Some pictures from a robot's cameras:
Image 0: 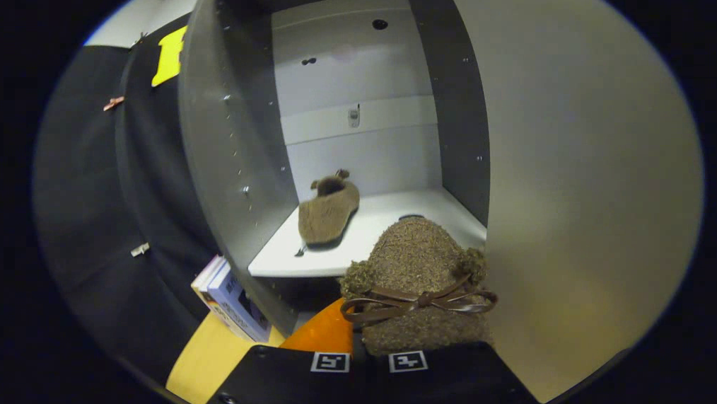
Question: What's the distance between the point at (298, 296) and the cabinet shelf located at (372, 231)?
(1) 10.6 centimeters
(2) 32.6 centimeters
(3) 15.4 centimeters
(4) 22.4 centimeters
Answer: (4) 22.4 centimeters

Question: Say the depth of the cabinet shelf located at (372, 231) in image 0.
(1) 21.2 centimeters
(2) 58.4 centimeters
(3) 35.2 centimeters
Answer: (3) 35.2 centimeters

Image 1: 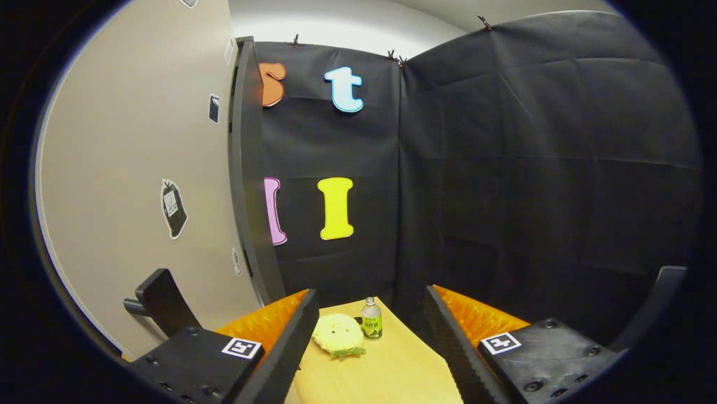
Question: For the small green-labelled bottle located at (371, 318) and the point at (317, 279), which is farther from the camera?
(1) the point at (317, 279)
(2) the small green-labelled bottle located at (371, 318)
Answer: (1) the point at (317, 279)

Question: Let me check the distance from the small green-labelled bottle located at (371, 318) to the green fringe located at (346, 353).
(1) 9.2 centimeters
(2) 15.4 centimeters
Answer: (2) 15.4 centimeters

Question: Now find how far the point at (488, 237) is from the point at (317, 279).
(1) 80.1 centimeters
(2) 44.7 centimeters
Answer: (1) 80.1 centimeters

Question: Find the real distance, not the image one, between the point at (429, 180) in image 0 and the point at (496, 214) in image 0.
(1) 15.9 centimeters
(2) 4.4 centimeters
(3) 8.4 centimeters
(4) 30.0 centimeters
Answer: (4) 30.0 centimeters

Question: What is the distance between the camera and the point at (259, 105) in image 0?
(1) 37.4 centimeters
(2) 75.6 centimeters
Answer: (1) 37.4 centimeters

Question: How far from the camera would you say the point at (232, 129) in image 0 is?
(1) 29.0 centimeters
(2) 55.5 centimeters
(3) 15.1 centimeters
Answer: (1) 29.0 centimeters

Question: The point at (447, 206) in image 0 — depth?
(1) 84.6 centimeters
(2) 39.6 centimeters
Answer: (2) 39.6 centimeters

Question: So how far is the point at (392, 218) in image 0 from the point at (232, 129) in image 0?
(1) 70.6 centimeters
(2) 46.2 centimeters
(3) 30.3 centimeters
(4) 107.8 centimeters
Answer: (3) 30.3 centimeters

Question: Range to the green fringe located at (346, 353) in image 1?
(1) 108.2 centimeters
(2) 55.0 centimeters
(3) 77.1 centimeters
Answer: (2) 55.0 centimeters

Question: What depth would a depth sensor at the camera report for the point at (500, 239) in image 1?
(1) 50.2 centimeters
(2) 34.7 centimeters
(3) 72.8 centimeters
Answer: (3) 72.8 centimeters

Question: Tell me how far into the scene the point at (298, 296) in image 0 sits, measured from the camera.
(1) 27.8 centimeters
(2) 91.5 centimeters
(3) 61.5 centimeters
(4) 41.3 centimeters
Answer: (4) 41.3 centimeters

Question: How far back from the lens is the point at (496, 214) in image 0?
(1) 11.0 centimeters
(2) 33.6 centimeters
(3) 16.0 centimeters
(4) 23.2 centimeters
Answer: (4) 23.2 centimeters

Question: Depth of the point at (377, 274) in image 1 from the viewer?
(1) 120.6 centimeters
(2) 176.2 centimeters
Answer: (1) 120.6 centimeters

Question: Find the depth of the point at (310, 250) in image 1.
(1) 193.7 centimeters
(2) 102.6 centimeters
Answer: (2) 102.6 centimeters

